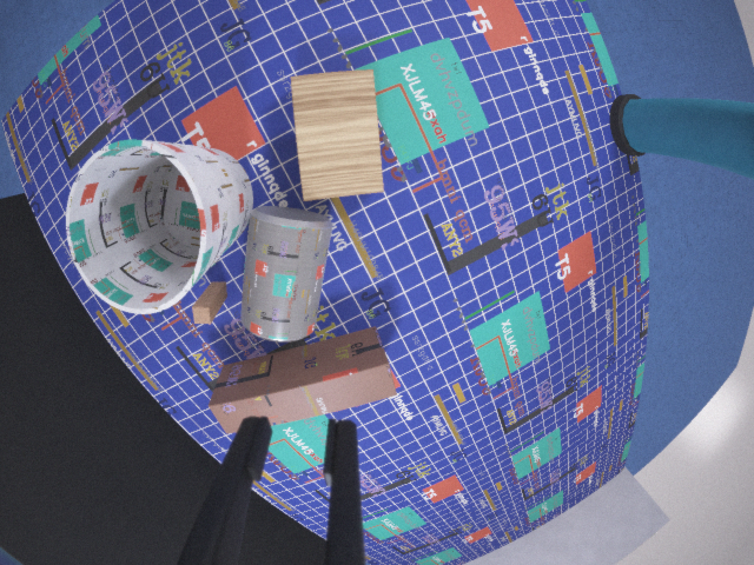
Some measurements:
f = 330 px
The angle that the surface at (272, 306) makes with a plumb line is 84 degrees.
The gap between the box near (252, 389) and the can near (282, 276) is 3.7 cm.
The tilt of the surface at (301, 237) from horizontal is 18 degrees.
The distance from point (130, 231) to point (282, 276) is 14.4 cm.
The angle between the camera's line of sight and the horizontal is 67 degrees.
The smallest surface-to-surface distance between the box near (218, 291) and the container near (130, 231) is 3.2 cm.
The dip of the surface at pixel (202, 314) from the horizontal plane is 1 degree.
